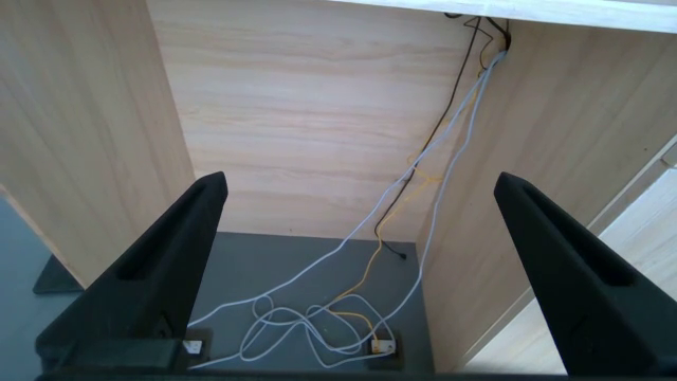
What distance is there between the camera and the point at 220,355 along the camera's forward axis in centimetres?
102.5

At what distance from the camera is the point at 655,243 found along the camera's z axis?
48.3 cm

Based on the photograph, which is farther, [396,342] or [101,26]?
[396,342]

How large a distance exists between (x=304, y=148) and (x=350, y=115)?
0.553ft

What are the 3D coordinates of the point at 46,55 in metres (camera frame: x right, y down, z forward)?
(-0.413, -0.209, 0.507)

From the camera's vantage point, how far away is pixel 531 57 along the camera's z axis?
2.207ft

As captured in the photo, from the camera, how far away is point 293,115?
3.081 ft

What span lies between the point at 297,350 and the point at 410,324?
0.358 meters

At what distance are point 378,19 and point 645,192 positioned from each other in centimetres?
58.6

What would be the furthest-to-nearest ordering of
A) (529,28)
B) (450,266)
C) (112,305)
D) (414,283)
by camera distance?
(414,283) → (450,266) → (529,28) → (112,305)

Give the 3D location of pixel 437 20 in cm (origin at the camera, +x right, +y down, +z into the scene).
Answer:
(21.7, -39.4, 76.9)

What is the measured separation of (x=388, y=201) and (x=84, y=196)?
815mm

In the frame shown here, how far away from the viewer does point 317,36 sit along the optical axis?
0.795 meters

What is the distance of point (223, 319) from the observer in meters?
1.083

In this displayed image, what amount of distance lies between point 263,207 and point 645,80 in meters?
0.991

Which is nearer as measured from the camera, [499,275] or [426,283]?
[499,275]

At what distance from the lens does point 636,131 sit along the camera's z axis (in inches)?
17.64

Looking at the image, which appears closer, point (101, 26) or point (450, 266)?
point (101, 26)

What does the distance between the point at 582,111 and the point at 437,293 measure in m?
0.667

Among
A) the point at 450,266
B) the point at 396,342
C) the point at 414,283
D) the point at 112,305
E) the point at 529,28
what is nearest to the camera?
the point at 112,305

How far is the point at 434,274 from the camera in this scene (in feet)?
3.606

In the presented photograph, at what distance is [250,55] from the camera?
827 millimetres

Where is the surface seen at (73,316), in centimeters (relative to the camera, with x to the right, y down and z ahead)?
(-5.3, 2.3, 7.2)
